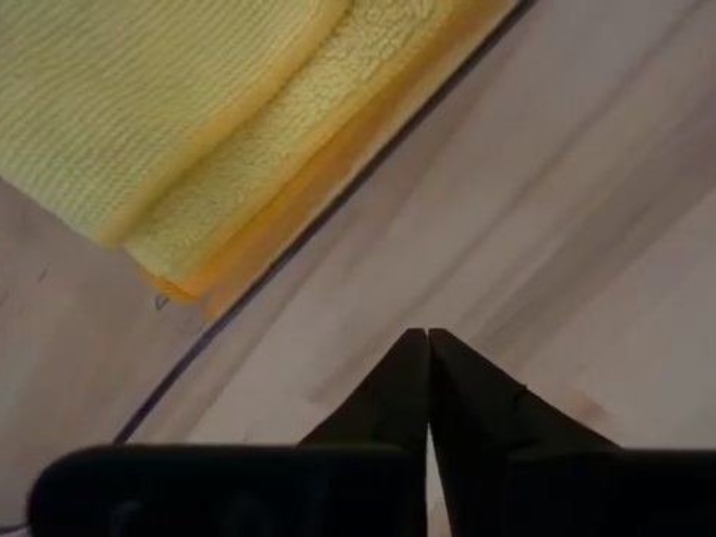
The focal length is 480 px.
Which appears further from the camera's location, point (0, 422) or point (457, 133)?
point (0, 422)

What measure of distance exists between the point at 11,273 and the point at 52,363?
0.137 feet

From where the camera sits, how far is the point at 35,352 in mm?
212

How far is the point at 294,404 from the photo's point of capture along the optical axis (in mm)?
210

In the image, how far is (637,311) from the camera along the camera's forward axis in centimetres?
17.6

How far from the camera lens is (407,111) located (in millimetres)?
157

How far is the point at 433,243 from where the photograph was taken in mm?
175

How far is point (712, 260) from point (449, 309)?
9.7 centimetres

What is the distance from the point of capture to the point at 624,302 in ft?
0.57

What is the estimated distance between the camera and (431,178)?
16.5 cm

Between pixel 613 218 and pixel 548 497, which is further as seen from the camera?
pixel 613 218

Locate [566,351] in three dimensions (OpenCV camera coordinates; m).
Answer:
(0.083, 0.033, 0.186)

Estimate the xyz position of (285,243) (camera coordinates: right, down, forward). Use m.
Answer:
(-0.026, -0.009, 0.180)

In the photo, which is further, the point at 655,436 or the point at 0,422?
the point at 0,422

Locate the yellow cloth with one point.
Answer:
[133, 121]

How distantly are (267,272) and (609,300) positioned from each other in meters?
0.13

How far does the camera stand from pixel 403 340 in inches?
3.85

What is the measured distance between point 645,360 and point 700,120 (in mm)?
92
